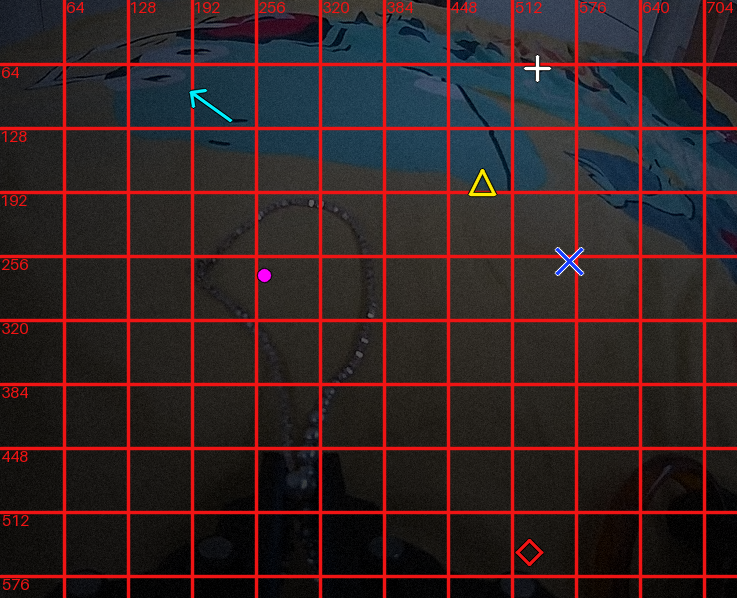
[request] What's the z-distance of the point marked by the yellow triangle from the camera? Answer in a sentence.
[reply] The camera is 9.3 inches from the point marked by the yellow triangle.
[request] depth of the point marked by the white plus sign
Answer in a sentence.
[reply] The camera is 22.4 inches from the point marked by the white plus sign.
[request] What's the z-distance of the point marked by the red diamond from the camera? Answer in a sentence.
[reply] The camera is 4.2 inches from the point marked by the red diamond.
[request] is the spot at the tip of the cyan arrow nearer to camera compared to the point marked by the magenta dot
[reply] no
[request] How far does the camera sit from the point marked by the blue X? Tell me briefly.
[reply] 7.9 inches from the camera.
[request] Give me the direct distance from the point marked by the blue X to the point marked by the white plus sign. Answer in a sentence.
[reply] It comes to 20.9 inches.
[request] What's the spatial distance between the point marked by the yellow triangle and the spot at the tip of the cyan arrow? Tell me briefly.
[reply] Roughly 8.4 inches.
